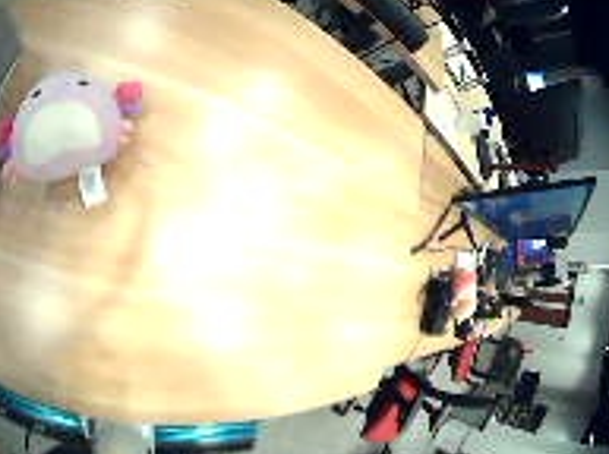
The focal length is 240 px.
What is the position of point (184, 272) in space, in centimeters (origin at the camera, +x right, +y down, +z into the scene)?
(-15.6, 6.1, 29.0)

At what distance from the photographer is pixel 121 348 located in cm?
24.1

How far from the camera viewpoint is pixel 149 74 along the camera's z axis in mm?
240

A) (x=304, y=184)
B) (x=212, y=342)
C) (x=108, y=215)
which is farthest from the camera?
(x=304, y=184)

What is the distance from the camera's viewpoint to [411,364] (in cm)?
196.3

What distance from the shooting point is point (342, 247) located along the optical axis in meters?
0.435

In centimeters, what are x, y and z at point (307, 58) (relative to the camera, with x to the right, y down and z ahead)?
(0.3, -31.0, 37.3)

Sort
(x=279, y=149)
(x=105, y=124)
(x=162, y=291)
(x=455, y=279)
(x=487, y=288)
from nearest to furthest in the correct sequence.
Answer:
(x=105, y=124), (x=162, y=291), (x=279, y=149), (x=455, y=279), (x=487, y=288)

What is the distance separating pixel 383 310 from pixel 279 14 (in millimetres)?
653

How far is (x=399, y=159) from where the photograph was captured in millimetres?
529

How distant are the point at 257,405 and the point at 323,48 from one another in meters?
0.669

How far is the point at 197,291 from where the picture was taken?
299mm

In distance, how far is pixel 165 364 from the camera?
27.3 centimetres

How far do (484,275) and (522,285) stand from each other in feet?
4.837

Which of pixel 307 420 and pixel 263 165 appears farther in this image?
pixel 307 420

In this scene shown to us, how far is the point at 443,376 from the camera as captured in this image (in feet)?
8.057

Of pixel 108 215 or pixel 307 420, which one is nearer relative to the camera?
pixel 108 215

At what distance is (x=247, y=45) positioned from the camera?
0.309m

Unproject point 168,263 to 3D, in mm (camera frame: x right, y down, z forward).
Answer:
(-172, 48, 278)

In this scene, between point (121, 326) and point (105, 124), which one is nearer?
point (105, 124)

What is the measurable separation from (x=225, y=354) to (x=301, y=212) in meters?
0.247

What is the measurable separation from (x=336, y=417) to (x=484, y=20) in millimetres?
4236

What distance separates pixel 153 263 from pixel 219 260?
87 millimetres
